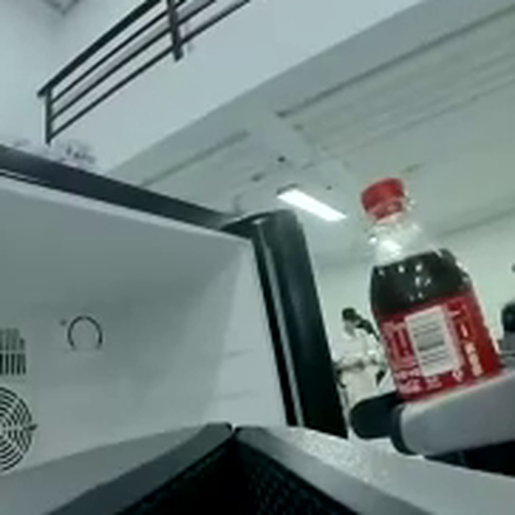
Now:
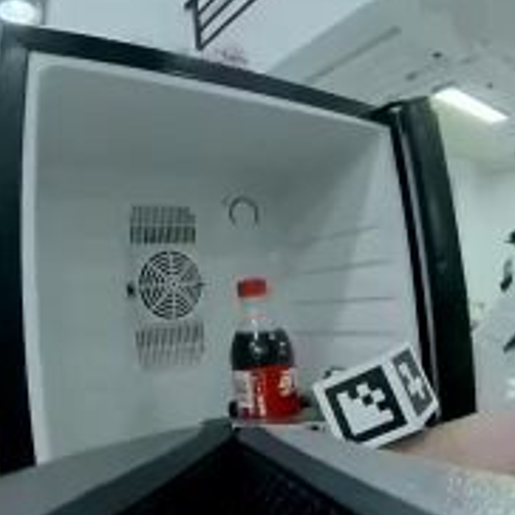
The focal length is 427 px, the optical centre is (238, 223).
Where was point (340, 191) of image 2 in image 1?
[197, 310]
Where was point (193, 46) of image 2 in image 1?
[39, 137]
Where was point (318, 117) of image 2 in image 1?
[168, 228]
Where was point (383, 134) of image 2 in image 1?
[245, 248]
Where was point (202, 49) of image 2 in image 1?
[48, 141]
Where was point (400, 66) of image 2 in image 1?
[244, 168]
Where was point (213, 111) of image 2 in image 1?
[45, 220]
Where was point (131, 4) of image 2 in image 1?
out of view
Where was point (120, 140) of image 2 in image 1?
out of view
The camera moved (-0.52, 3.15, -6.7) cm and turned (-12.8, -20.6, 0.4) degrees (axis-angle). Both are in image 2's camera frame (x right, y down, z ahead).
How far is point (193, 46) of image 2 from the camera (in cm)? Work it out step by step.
In image 1: (39, 137)
Lens distortion: too large to triangulate
Depth by eye ~ 360.9 cm
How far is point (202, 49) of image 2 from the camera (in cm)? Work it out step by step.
In image 1: (48, 141)
Lens distortion: too large to triangulate
Depth by eye ~ 352.2 cm
